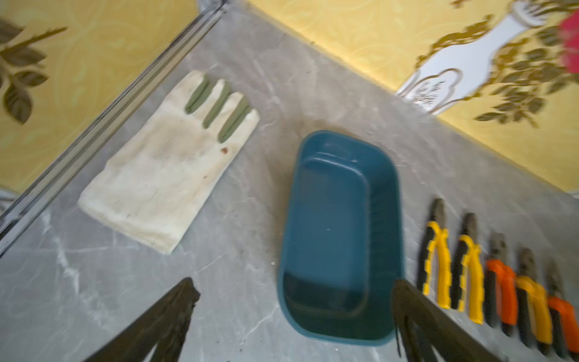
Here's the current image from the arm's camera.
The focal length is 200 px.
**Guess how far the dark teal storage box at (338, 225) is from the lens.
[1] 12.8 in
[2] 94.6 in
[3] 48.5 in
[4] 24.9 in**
[1] 12.8 in

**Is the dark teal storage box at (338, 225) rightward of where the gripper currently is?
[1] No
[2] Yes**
[2] Yes

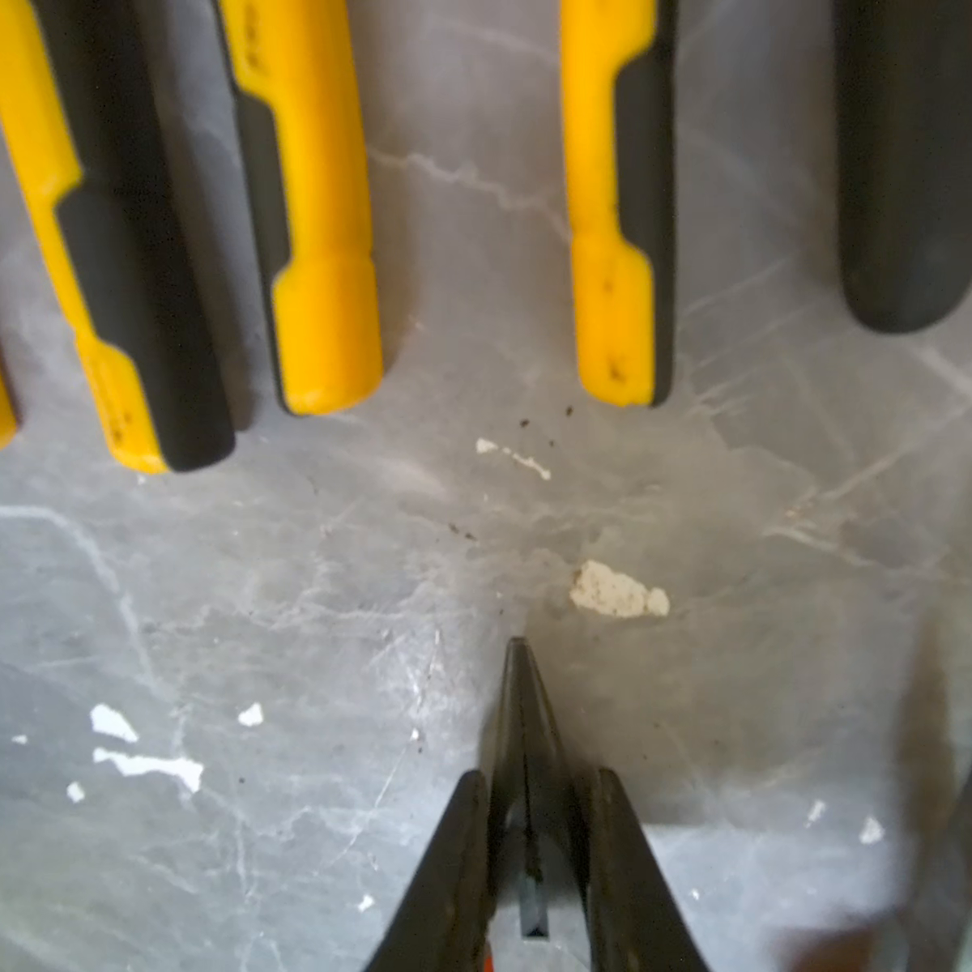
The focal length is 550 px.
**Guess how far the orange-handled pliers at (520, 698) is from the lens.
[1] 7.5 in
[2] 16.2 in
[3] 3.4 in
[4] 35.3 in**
[3] 3.4 in

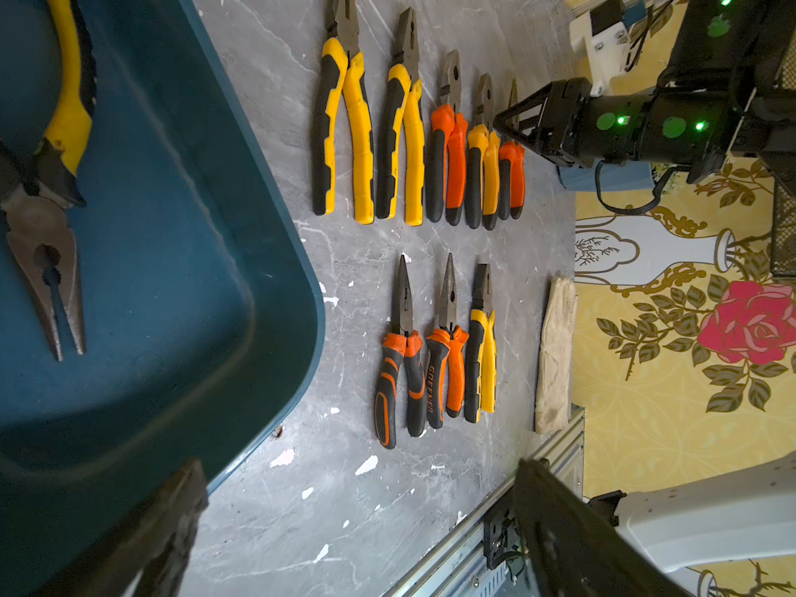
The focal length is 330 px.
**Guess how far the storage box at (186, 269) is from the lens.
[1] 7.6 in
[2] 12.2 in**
[1] 7.6 in

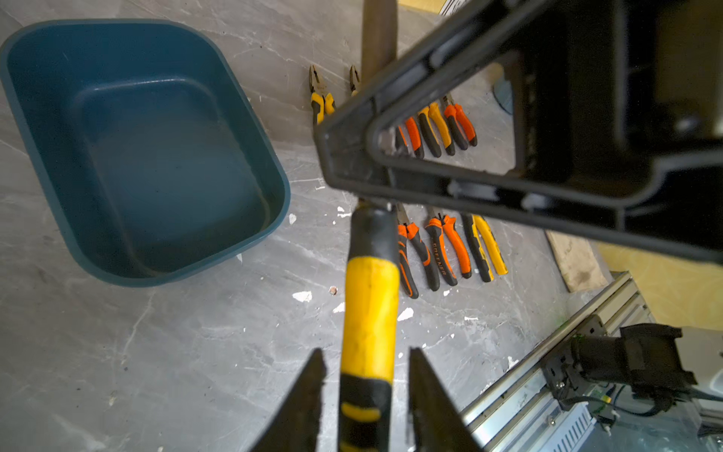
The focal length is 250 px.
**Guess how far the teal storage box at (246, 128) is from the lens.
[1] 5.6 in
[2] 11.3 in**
[2] 11.3 in

